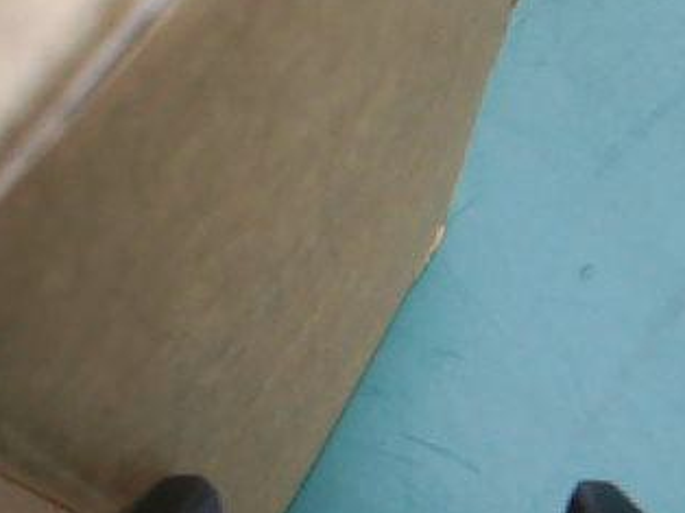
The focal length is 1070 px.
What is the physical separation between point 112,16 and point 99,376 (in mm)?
35

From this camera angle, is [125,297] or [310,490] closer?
[125,297]

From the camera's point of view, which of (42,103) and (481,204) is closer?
(42,103)

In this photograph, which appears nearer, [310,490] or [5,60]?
[5,60]

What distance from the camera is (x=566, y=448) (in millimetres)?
234

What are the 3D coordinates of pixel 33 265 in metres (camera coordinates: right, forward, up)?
(-0.021, 0.074, -0.001)

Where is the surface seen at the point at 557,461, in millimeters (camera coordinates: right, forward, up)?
(47, 234, -45)

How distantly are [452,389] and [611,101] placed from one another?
80 mm

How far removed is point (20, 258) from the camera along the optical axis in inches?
2.85

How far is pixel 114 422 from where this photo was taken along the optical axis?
10.0cm

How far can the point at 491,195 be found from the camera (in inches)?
9.86

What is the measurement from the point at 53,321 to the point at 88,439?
21 millimetres

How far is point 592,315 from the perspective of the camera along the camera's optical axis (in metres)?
0.243

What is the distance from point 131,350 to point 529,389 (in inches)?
6.16

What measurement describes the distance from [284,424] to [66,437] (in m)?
0.072

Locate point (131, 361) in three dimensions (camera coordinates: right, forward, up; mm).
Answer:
(-19, 96, -9)

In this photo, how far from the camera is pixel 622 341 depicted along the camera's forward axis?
0.241 m

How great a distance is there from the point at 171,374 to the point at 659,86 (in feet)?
0.611

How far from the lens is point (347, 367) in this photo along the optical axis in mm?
191

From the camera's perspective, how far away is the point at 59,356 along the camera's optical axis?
8.5 cm

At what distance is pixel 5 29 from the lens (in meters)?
0.069
